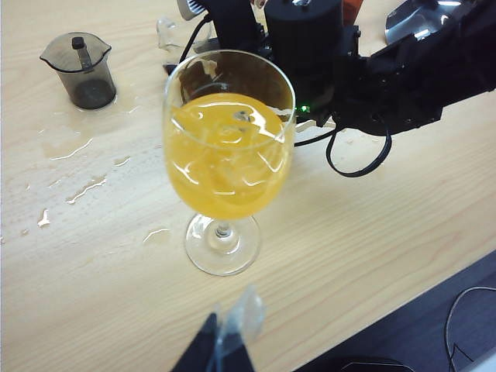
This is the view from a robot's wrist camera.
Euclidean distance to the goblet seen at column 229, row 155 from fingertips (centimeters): 9
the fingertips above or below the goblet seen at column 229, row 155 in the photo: below
